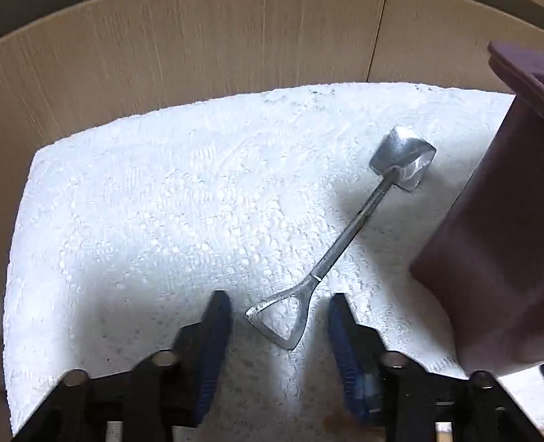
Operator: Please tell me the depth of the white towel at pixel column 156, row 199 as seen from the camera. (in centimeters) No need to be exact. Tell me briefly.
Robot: The camera is 15 centimetres from the white towel at pixel column 156, row 199.
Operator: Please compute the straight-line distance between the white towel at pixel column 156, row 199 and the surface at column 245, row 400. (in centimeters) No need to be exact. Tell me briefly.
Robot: About 11 centimetres.
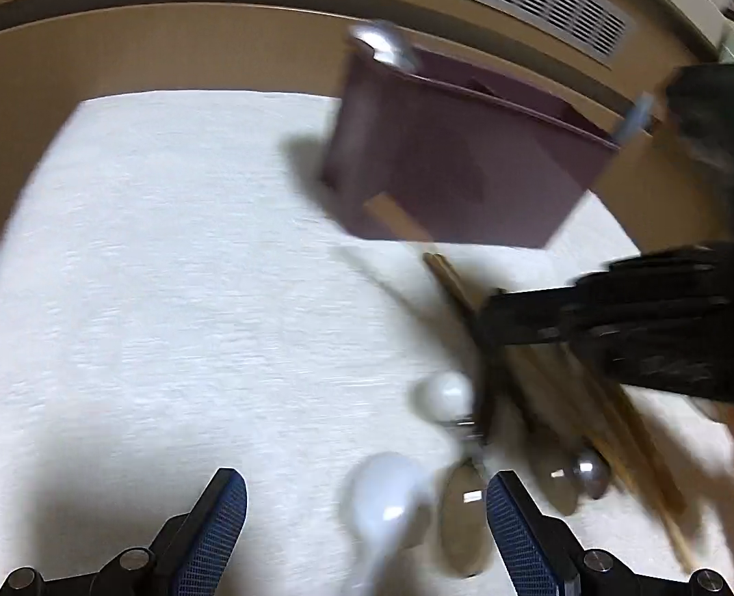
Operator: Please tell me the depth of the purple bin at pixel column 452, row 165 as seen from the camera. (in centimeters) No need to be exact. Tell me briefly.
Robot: The camera is 22 centimetres from the purple bin at pixel column 452, row 165.
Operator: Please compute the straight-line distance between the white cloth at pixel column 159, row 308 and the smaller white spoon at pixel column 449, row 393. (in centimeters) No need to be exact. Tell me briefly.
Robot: About 14 centimetres.
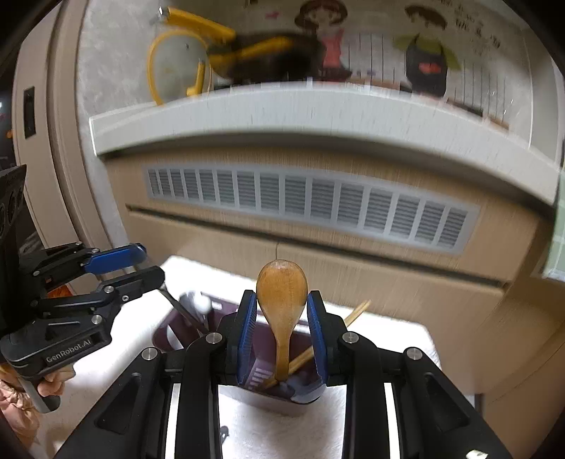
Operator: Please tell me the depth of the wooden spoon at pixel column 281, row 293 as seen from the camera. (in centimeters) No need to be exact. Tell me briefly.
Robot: The camera is 12 centimetres from the wooden spoon at pixel column 281, row 293.
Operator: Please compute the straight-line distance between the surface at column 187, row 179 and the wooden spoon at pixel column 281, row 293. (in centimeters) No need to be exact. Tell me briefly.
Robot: About 31 centimetres.
